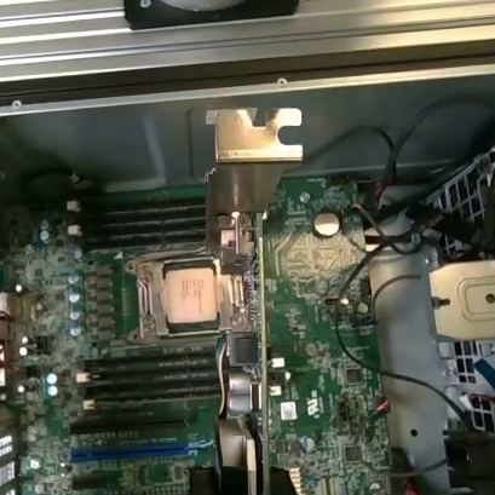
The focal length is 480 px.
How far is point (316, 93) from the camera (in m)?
0.251
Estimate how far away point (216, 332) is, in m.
0.371
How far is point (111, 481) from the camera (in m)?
0.364
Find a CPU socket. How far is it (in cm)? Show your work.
Location: (186, 299)
Edges: (181, 254), (191, 336)
Span in the image = sqrt((191 - 181)^2 + (336 - 254)^2) = 83 px
Real span: about 6.5 cm
Depth = focal length * real span / span in the image = 480 * 6.5 / 83 = 37.6 cm
